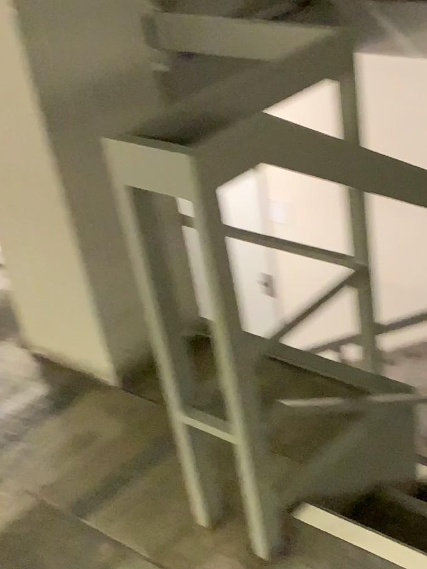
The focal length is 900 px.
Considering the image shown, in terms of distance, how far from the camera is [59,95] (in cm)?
222

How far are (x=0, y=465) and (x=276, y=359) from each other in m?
0.75

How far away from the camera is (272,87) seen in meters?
1.84

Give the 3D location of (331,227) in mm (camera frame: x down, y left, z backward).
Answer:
(-150, -312, -2381)

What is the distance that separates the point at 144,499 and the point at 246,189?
0.83 metres

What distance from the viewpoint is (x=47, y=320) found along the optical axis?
103 inches

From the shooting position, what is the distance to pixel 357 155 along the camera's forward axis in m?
1.84

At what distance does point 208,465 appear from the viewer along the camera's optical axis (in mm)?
2058

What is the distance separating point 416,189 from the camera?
2.01m

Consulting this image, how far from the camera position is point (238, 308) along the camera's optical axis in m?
2.31

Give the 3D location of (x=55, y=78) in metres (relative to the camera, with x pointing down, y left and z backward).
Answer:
(-0.48, 0.37, -2.20)

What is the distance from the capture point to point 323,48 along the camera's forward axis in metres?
1.97

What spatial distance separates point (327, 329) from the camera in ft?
8.14

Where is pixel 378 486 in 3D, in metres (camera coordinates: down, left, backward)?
(0.52, -0.42, -2.26)

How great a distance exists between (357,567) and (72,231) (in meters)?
1.12
